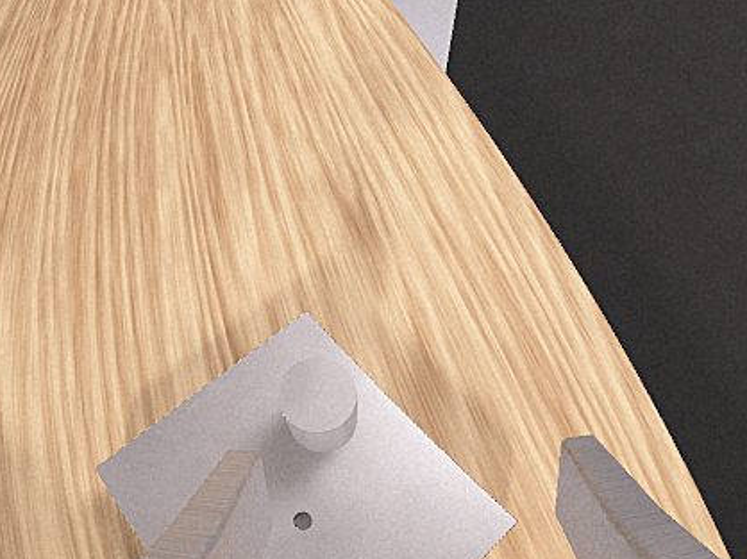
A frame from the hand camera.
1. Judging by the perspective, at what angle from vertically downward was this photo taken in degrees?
32°
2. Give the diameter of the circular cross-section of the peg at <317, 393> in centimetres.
2.3 centimetres
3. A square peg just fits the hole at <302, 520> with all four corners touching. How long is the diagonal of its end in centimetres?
0.6 centimetres
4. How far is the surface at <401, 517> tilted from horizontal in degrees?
0°
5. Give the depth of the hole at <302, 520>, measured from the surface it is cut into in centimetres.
0.7 centimetres
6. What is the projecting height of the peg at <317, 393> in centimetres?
2.7 centimetres
